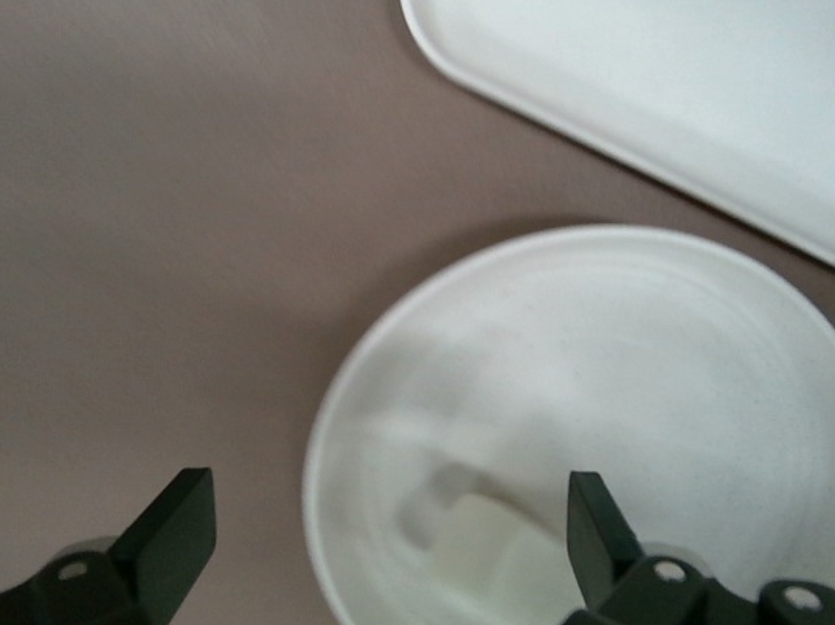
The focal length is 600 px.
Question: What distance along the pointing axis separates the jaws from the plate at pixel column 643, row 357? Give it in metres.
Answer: 0.049 metres

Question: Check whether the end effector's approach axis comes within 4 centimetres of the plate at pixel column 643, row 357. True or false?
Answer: false

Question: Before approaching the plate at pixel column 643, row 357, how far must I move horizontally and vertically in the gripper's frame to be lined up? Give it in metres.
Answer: right 0.086 metres, up 0.031 metres

